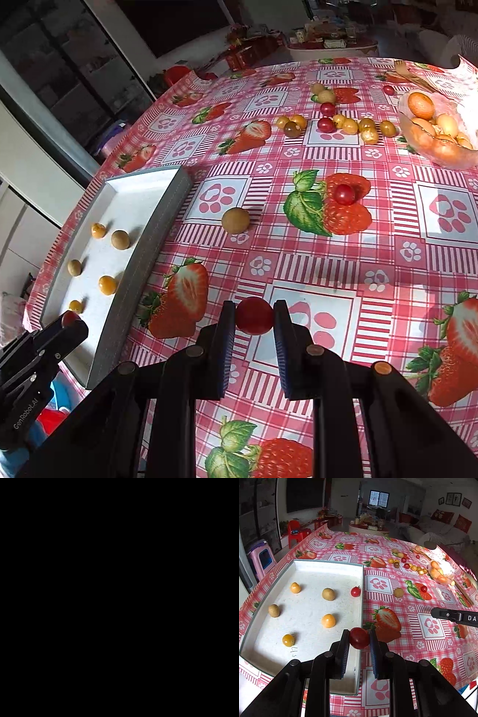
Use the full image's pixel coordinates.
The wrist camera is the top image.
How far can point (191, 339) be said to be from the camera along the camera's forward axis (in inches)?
7.18

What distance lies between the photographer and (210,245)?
0.752ft

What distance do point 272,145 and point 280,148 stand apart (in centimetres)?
1.5

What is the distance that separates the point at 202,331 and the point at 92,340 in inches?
9.17

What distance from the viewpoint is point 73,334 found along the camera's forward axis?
0.134m

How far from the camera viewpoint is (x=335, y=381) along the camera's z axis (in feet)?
0.186

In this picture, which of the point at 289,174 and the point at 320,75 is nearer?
the point at 289,174

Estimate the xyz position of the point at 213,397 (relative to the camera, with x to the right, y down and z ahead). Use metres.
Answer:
(-0.009, 0.051, 0.060)

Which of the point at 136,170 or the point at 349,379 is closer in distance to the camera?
the point at 349,379

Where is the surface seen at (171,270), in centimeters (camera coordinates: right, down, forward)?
(-7.2, 3.4, 23.2)

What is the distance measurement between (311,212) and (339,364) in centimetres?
15.6

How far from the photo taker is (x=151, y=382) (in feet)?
0.211

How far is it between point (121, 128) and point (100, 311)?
4.646 ft

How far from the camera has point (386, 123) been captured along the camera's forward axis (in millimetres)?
202

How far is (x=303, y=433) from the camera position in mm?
108

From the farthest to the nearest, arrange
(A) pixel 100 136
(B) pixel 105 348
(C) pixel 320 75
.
(A) pixel 100 136
(C) pixel 320 75
(B) pixel 105 348

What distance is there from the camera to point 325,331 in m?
0.145
